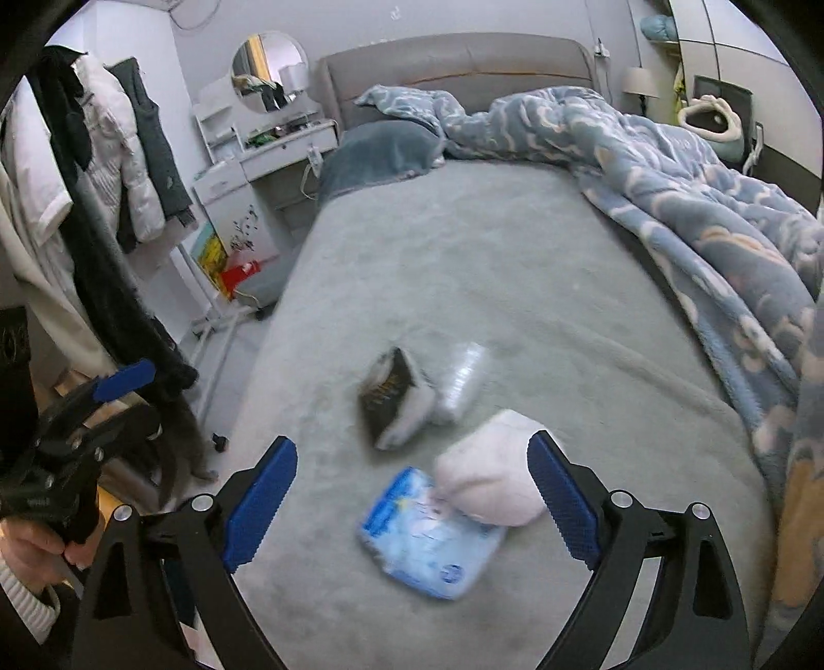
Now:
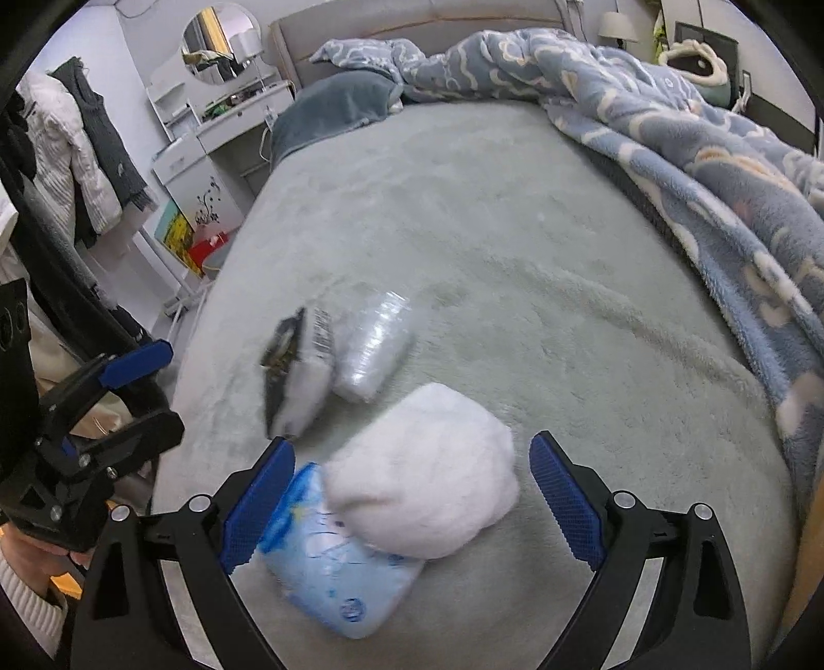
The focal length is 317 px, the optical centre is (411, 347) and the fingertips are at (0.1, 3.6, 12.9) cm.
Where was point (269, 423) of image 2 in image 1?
[373, 437]
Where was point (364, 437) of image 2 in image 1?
[471, 441]
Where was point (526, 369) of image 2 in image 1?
[567, 404]
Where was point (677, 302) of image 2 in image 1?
[679, 358]
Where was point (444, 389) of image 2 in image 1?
[517, 414]
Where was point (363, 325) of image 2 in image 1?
[453, 366]
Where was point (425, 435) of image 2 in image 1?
[515, 439]
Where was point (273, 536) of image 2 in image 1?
[380, 523]
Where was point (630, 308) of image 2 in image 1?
[643, 363]
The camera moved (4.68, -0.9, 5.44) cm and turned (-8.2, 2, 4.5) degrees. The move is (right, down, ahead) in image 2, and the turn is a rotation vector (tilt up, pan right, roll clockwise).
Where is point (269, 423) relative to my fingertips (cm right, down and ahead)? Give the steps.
In image 1: (373, 437)
Lens distortion: too large to triangulate
Depth: about 14.7 cm
Right of the camera: about -7.3 cm
Down from the camera: about 3.9 cm
Offset = (right, down, depth) - fingertips = (-7.3, 3.9, 14.7) - (0.1, 3.6, 12.9) = (-7.4, 0.3, 1.8) cm
Would closing now pinch that exact spot? no
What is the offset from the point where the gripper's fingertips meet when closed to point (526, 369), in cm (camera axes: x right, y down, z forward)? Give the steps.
In image 1: (567, 404)
Lens distortion: too large to triangulate
Depth: about 15.9 cm
Right of the camera: about 6.1 cm
Down from the camera: about 1.2 cm
Offset = (right, down, depth) - fingertips = (6.1, 1.2, 15.9) - (0.1, 3.6, 12.9) = (6.0, -2.4, 3.0) cm
Would closing now pinch that exact spot? no
